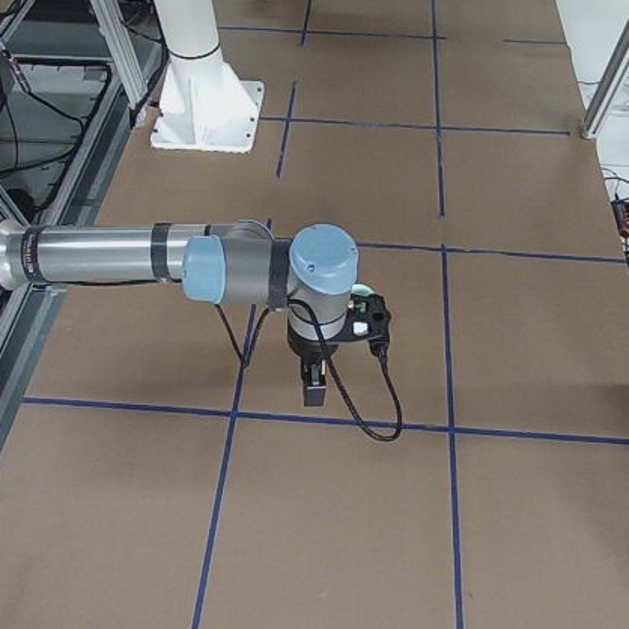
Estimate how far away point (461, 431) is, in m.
1.005
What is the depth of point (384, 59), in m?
1.644
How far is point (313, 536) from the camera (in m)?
0.910
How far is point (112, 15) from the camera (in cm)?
124.2
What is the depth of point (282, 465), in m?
0.974
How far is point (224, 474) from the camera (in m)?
0.962
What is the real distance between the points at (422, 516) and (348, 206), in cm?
68.2
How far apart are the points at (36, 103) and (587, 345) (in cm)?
251.1
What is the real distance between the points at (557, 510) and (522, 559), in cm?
10.0
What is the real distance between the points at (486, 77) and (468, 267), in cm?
67.0
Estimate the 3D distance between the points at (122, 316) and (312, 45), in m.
1.005
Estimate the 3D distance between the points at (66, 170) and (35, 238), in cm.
182.4
